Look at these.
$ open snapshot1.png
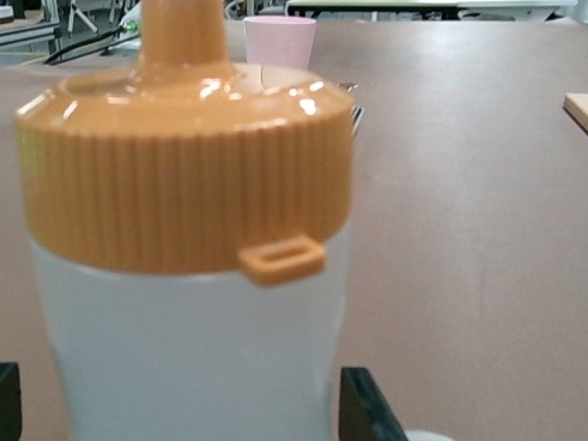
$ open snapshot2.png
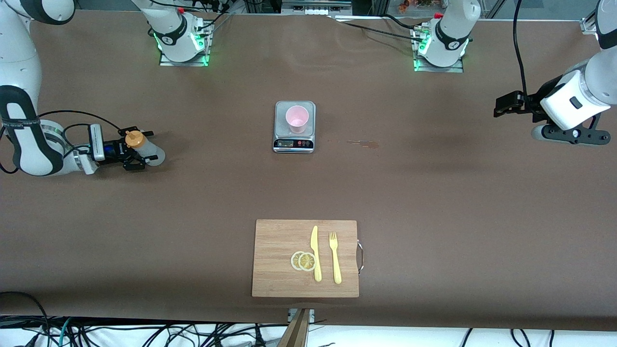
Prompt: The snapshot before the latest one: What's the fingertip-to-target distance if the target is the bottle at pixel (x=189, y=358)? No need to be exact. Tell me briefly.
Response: My estimate: 7 cm.

